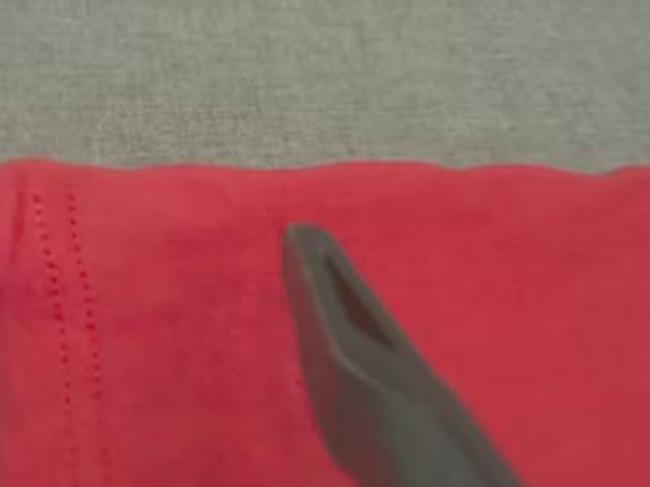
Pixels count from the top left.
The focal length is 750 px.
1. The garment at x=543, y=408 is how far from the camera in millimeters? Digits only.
139
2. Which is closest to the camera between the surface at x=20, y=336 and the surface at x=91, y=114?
surface at x=20, y=336
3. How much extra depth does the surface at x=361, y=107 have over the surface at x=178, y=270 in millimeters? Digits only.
34
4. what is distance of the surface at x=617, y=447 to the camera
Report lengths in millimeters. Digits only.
139
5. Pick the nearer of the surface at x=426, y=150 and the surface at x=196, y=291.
surface at x=196, y=291
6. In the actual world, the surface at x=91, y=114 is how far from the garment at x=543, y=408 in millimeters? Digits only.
94
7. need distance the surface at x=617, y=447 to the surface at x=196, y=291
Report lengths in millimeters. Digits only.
72
